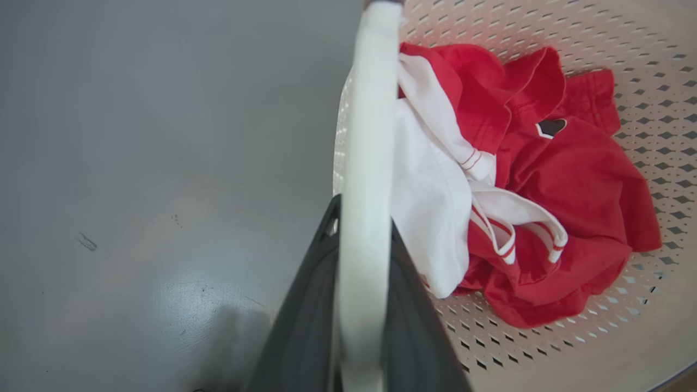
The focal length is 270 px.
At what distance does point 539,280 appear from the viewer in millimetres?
153

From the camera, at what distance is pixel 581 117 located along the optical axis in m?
0.200

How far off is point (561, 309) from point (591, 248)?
0.047 meters

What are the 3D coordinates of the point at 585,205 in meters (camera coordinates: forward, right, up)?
(0.193, 0.178, -0.013)

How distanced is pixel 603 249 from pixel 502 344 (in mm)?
95

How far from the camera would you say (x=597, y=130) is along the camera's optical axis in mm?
193

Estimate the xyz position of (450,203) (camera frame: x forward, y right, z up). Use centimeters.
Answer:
(13.8, 5.3, -0.8)

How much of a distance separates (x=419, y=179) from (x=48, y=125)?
34.2 cm

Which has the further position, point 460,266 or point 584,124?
point 584,124

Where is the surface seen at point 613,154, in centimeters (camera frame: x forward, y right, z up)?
(18.7, 19.6, 2.4)

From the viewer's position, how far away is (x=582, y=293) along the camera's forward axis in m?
0.171

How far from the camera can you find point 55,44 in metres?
0.240

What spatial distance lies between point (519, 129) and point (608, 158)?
2.85 inches

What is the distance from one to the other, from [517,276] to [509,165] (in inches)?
3.29

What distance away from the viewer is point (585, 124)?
194mm

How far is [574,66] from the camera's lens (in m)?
0.174

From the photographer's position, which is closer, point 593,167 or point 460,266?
point 460,266

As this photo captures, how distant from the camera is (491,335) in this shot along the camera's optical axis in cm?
17.8

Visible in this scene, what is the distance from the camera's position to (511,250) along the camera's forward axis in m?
0.144
